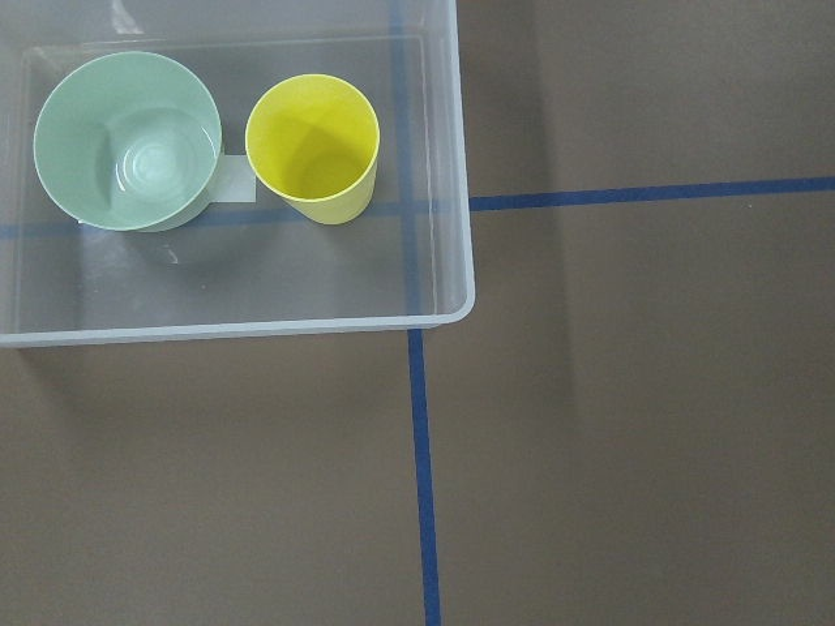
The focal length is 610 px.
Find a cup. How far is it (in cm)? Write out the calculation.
Location: (315, 127)
Edges: (247, 149), (377, 149)
Span in the image = 377 − 247 = 130 px
True span ≈ 8.2 cm
Distance from the camera = focal length × true span ÷ span in the image = 610 × 8.2 ÷ 130 = 38.5 cm
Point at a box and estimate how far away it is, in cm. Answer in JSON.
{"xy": [251, 270], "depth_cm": 42.1}
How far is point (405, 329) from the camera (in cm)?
41.5
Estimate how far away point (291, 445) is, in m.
0.405
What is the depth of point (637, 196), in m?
0.431
